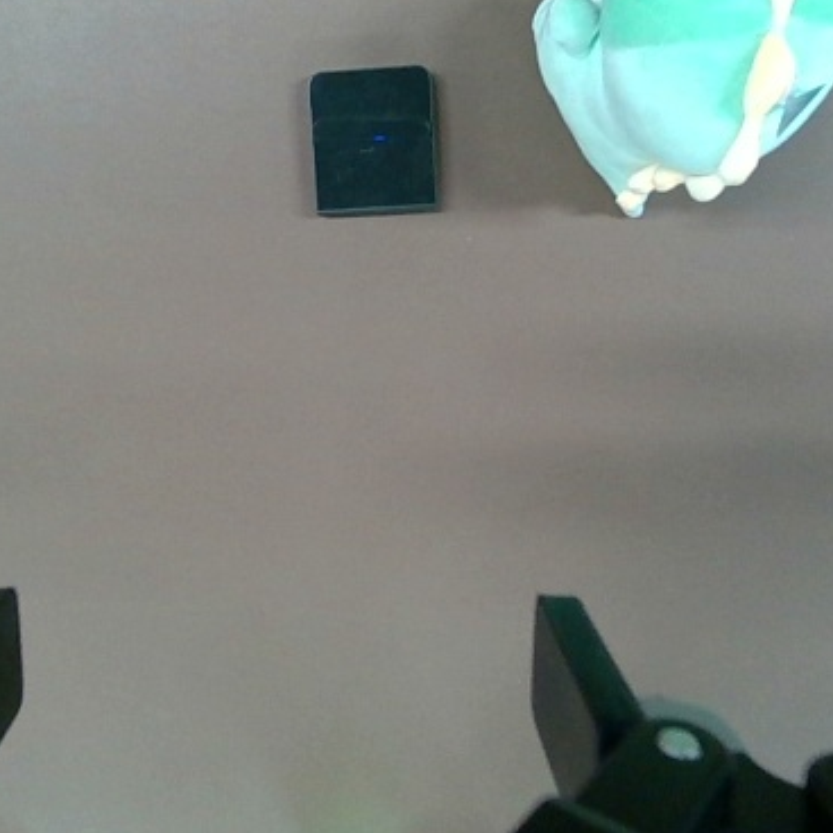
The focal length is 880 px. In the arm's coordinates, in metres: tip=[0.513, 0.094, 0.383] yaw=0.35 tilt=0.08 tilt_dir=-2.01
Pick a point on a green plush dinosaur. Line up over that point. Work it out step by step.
Green plush dinosaur: at (686, 62)
Going straight down, the gripper lands at: (353, 288)
Gap right in the image ≈ 0.142 m
Gap up in the image ≈ 0.120 m
Image right, in the arm's axes = (cos(yaw), sin(yaw)) = (cos(0.35), sin(0.35)) = (0.939, 0.343)
Image up, in the arm's axes = (-sin(yaw), cos(yaw)) = (-0.343, 0.939)
Move = gap right * image right + gap up * image up = 0.142 * (0.939, 0.343) + 0.120 * (-0.343, 0.939) = (0.092, 0.161) m
Goal = tip + move = (0.513, 0.094) + (0.092, 0.161) = (0.605, 0.255) m
Distance to move = sqrt(0.092^2 + 0.161^2) = 0.185 m
Lined up to begin with (within 0.02 m)? 0.185 >= 0.02, so no
